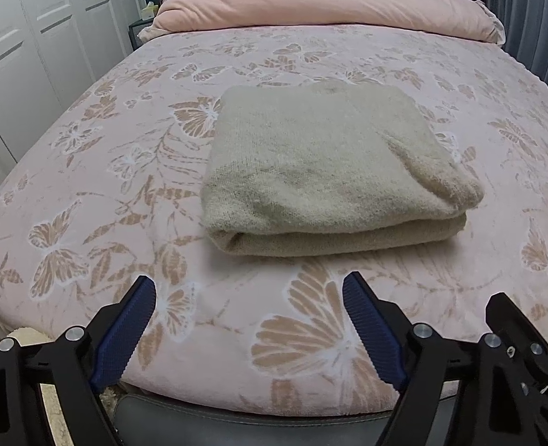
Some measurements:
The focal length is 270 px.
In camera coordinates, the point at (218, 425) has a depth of 18 cm.
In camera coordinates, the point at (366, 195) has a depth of 21 cm.
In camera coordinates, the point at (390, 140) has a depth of 25 cm.
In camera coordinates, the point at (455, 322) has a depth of 19 cm.
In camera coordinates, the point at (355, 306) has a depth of 10 cm.
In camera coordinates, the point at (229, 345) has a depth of 20 cm.
